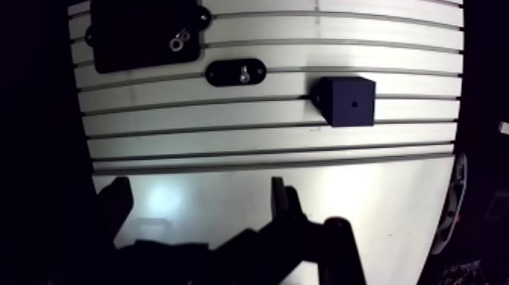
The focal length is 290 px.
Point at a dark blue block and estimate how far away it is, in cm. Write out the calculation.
Pixel: (341, 94)
Edge pixels: (343, 77), (343, 126)
Span in pixels = 126 − 77 = 49 px
Actual span ≈ 7.8 cm
Distance = focal length × actual span / span in pixels = 290 × 7.8 / 49 = 46.2 cm
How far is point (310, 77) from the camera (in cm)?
49.7
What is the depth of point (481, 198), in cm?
168.9
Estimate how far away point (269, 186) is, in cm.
55.6
